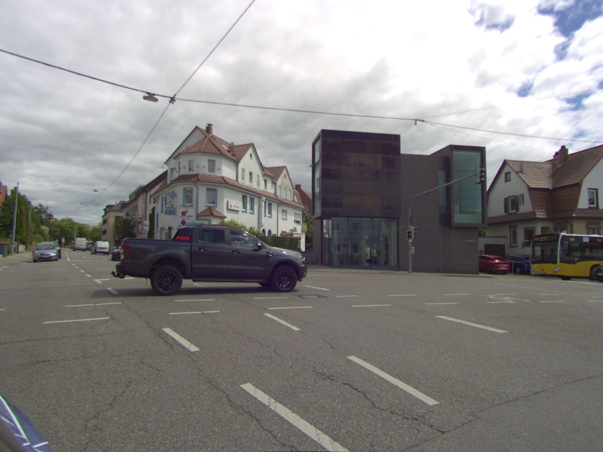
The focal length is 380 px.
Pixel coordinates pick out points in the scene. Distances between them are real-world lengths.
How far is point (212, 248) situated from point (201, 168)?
28145mm

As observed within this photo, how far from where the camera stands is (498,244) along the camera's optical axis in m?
35.4

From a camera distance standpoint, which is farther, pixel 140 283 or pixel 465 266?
pixel 465 266

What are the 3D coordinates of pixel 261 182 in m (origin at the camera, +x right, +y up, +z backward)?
(-4.82, 5.16, -45.49)

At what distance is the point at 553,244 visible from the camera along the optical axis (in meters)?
23.8

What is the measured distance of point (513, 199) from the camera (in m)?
35.0

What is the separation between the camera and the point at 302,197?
70846 millimetres

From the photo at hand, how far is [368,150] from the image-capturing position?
27607 mm

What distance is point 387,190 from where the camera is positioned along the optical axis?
27760 mm

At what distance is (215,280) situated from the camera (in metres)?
10.1

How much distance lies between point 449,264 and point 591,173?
14620 millimetres

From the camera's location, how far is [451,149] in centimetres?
2888

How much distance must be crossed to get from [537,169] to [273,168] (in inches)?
1243

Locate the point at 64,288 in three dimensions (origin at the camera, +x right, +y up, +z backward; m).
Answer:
(-7.04, -1.81, -11.30)

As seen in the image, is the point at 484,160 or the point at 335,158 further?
the point at 484,160

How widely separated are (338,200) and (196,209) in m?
15.5

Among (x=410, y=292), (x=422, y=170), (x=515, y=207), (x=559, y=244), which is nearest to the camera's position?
(x=410, y=292)

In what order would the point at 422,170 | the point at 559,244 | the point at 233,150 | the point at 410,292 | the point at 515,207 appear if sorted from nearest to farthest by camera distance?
the point at 410,292 < the point at 559,244 < the point at 422,170 < the point at 515,207 < the point at 233,150

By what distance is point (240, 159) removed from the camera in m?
40.8

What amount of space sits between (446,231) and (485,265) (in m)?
5.36

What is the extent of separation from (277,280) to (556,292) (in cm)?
1061

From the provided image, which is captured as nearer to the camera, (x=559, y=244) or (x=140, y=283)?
(x=140, y=283)

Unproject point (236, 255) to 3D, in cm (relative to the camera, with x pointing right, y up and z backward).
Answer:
(-178, -78, -1031)
